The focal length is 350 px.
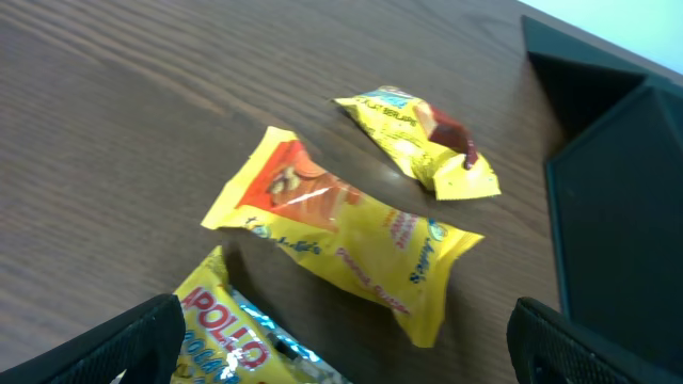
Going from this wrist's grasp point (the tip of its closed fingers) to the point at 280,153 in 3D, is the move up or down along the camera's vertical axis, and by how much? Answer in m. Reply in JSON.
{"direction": "up", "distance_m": 0.053}

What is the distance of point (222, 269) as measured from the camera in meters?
0.13

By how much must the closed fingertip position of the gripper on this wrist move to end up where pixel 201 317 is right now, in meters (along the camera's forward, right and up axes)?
(0.016, -0.045, -0.007)

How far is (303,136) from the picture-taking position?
0.686ft

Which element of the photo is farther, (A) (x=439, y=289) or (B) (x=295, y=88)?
(B) (x=295, y=88)

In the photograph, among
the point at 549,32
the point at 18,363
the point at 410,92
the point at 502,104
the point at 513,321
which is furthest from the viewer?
the point at 549,32

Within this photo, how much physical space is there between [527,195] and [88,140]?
0.26 meters

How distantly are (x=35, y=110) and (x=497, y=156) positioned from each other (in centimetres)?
27.6

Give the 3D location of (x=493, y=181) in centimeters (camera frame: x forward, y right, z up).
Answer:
(19.7, 8.5, 0.6)

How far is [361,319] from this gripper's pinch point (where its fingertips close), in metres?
0.07

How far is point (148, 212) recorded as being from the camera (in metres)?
0.16

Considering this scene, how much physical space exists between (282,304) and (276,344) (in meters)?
0.02

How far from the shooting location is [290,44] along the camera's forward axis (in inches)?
9.98

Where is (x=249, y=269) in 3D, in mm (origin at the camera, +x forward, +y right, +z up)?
(157, -43, -35)

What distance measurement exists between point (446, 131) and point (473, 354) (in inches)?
4.53

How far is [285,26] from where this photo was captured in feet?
0.86

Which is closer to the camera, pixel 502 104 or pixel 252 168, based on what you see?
pixel 252 168

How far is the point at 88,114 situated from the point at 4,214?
2.40 inches

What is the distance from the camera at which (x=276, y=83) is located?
0.23m

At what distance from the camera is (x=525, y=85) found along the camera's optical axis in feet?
1.03

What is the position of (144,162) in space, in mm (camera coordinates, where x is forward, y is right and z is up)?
(171, -99, 15)

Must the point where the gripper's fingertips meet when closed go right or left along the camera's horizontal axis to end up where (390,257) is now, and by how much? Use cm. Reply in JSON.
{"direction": "right", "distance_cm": 2.0}

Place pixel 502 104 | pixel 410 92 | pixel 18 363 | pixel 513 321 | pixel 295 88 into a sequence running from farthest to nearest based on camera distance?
pixel 502 104
pixel 410 92
pixel 295 88
pixel 18 363
pixel 513 321

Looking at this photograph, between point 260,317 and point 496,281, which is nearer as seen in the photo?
point 260,317

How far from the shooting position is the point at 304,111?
220 millimetres

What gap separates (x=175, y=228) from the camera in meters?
0.16

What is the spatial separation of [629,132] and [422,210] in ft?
0.41
